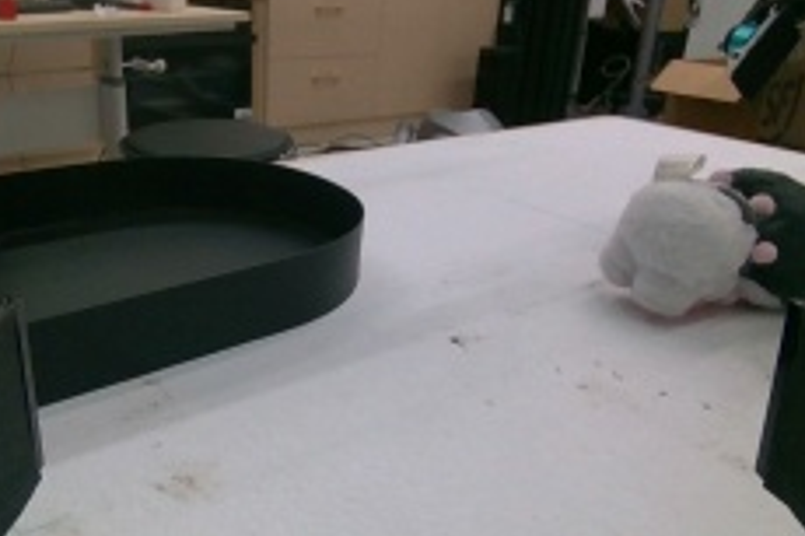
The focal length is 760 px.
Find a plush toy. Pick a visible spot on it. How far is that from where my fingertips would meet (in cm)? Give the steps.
Where the fingertips would meet: pixel (386, 336), depth ~ 11.4 cm
Plush toy: pixel (733, 236), depth ~ 29.6 cm
Forward = object depth - fingertip depth = 29.6 - 11.4 = 18.2 cm
Right of the fingertips ~ 15.1 cm
Down from the fingertips ~ -2.7 cm
Total distance = sqrt(forward**2 + right**2 + down**2) = sqrt(18.2**2 + 15.1**2 + (-2.7)**2) = 23.8 cm
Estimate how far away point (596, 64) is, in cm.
366.1
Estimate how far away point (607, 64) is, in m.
3.62
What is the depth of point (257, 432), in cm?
23.3
